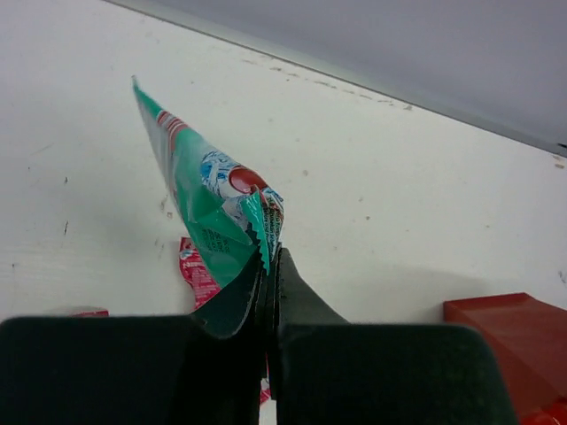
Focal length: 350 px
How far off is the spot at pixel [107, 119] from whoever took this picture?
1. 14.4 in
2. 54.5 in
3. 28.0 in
1.
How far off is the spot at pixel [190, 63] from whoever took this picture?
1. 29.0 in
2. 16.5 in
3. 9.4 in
2.
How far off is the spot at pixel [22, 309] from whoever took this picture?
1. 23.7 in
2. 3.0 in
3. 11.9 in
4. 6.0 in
3.
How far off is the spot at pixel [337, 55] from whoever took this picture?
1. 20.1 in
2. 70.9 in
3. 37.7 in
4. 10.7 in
1.
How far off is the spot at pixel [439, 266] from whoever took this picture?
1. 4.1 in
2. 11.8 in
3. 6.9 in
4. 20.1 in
4.
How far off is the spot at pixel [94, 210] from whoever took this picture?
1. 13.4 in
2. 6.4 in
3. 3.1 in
1.
